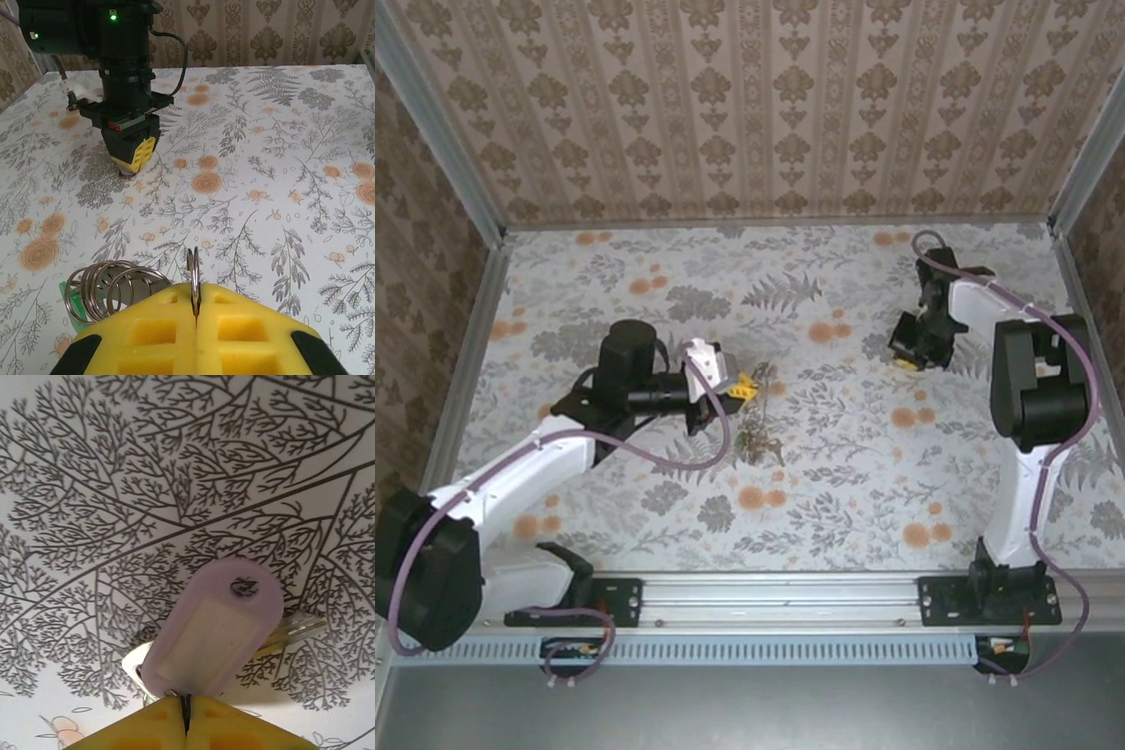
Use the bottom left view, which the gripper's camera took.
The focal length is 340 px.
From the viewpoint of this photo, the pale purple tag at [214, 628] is eight centimetres away.
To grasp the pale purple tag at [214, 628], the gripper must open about two centimetres.
